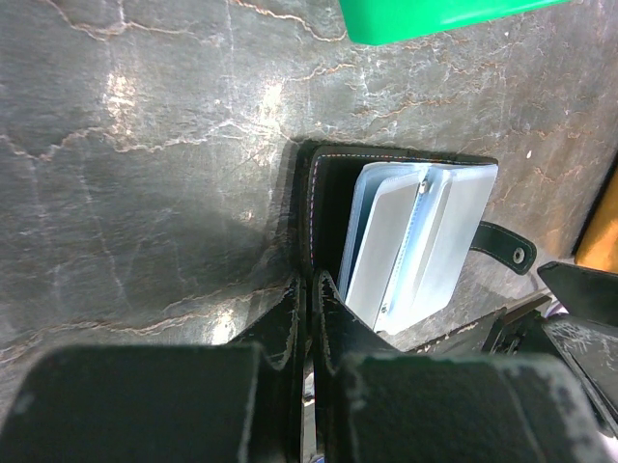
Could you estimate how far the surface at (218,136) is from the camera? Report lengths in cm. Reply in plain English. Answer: The range from the camera to the surface at (218,136) is 10.5 centimetres.
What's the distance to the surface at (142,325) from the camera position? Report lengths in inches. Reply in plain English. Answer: From where the picture was taken, the surface at (142,325) is about 4.5 inches away.
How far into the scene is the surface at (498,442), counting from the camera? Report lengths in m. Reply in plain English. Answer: Seen from the camera, the surface at (498,442) lies at a depth of 0.029 metres.
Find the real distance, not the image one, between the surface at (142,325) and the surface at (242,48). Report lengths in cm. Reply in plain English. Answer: The surface at (142,325) and the surface at (242,48) sit about 8.5 centimetres from each other.
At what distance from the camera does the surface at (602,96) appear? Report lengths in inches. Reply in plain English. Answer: The z-distance from the camera to the surface at (602,96) is 13.1 inches.
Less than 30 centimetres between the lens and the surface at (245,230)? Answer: yes
